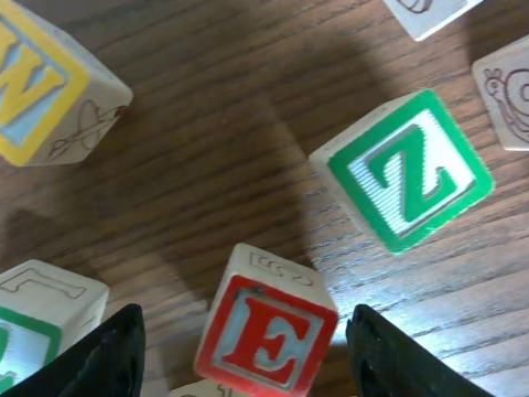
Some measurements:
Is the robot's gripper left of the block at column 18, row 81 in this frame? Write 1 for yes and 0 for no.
0
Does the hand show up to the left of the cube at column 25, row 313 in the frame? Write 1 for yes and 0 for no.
0
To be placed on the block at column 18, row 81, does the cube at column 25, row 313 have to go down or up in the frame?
up
